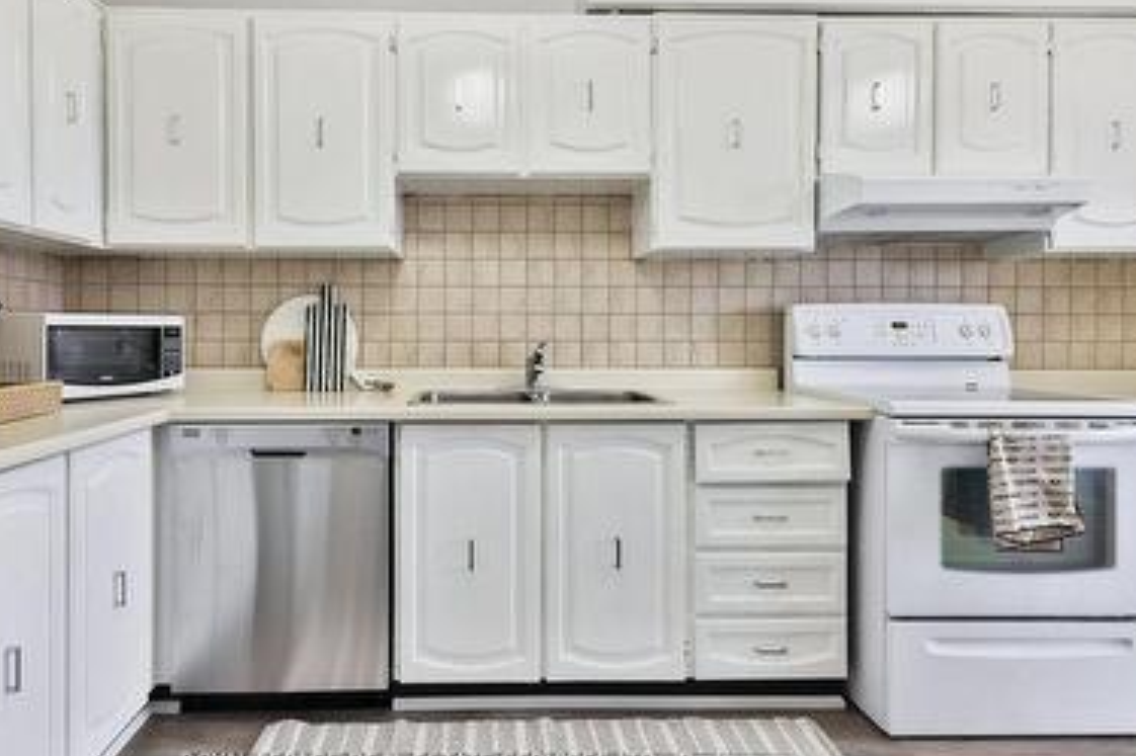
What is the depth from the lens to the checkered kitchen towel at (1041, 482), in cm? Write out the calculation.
Edge pixels: (1035, 429), (1035, 550)
Physical span parallel to the image plane ≈ 30.4 cm
Span in pixels = 550 - 429 = 121 px
Focal length ≈ 890 px
Depth = focal length × physical span / span in pixels = 890 × 30.4 / 121 = 223.6 cm
